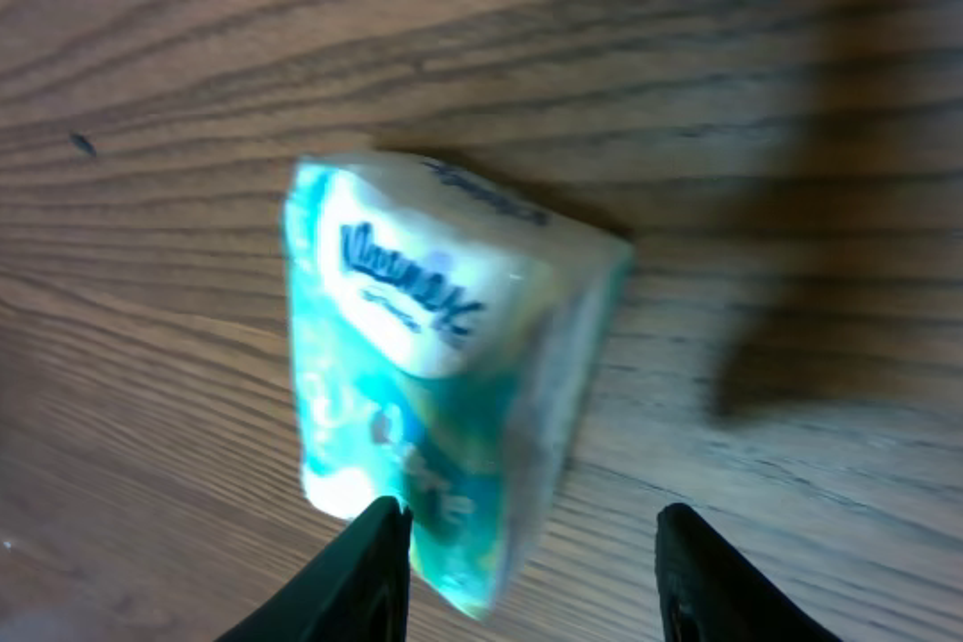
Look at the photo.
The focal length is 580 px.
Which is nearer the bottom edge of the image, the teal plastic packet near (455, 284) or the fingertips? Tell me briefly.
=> The fingertips are closer to the bottom edge than the teal plastic packet near (455, 284).
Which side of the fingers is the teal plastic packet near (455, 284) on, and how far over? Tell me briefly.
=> Measured left/right from the fingertips, the teal plastic packet near (455, 284) sits 0.013 m left.
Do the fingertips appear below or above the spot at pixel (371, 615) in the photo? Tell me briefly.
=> The fingertips appear above the spot at pixel (371, 615) in the photo.
